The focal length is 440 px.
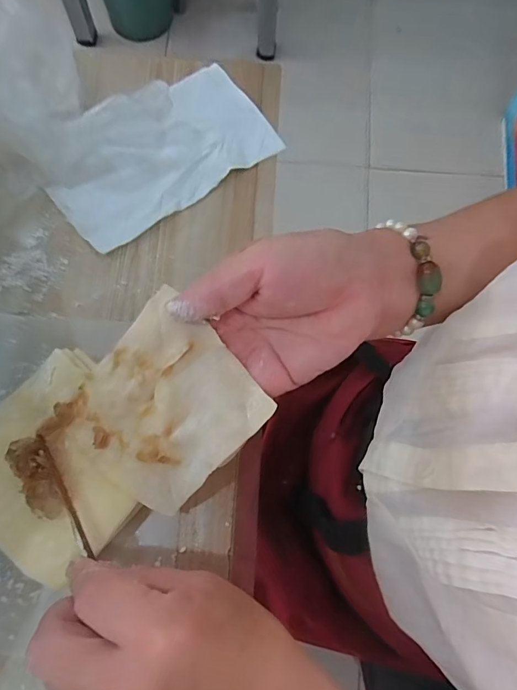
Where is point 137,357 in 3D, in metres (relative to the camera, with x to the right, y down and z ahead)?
(-0.066, 0.009, 0.240)

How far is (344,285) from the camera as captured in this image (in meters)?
0.231

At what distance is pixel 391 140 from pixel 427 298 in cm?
140.8

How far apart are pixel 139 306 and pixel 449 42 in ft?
5.192

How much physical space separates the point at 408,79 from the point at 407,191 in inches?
15.38

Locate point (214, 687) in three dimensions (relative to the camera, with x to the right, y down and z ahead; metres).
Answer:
(-0.017, 0.137, 0.156)

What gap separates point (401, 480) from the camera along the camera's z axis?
246 millimetres

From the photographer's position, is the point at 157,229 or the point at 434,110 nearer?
the point at 157,229

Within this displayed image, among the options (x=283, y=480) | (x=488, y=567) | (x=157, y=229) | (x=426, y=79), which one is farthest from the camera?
(x=426, y=79)

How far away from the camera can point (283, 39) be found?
1.443 m

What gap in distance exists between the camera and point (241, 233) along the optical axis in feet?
1.076

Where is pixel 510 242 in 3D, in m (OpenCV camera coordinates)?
(0.152, -0.059, 0.282)

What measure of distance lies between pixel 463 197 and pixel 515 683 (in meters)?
1.347

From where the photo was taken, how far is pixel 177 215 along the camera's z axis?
0.330 metres

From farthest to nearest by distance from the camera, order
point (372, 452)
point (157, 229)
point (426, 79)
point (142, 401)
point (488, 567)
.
point (426, 79), point (157, 229), point (372, 452), point (142, 401), point (488, 567)

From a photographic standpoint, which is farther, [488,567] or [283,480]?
[283,480]

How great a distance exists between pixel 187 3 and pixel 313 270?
1.561m

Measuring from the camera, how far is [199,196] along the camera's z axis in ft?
1.106

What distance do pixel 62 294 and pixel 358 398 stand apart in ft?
0.865

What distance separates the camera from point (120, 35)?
1.406 m

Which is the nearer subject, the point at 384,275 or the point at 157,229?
the point at 384,275

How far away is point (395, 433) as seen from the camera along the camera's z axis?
0.881 feet

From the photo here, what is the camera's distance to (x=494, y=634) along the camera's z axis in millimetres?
180
